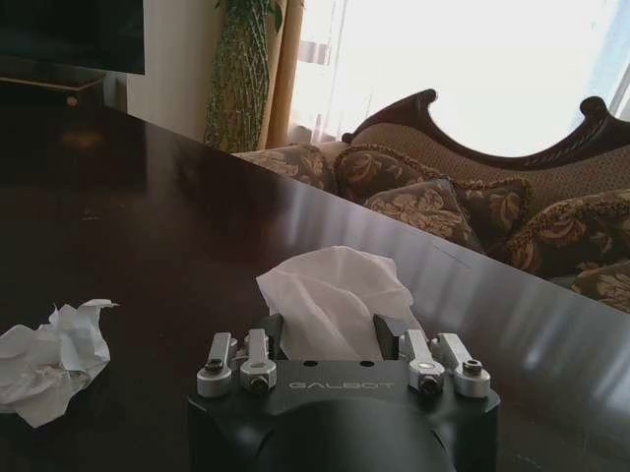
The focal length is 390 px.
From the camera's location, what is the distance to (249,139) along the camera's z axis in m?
1.991

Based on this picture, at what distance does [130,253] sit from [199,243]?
51 mm

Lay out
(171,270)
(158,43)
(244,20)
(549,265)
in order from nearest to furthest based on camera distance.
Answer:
(171,270) < (549,265) < (244,20) < (158,43)

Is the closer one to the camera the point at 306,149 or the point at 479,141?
the point at 306,149

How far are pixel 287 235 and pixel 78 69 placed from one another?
2265mm

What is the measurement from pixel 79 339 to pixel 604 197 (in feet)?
4.343

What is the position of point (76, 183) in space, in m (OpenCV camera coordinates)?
(-0.229, -0.054, 0.371)

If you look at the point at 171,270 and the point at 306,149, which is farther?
the point at 306,149

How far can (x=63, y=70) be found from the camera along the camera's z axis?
77.95 inches

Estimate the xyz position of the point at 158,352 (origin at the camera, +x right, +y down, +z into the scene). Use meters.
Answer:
(-0.078, 0.059, 0.196)

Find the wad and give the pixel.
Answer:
[335, 289]

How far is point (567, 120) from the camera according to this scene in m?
1.704

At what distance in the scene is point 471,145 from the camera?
77.60 inches

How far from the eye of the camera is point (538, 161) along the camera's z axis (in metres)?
1.339

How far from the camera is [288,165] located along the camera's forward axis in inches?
52.63

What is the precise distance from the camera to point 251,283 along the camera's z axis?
0.265 metres

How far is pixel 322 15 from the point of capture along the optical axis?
2.272 meters

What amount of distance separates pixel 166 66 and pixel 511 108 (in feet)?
6.461
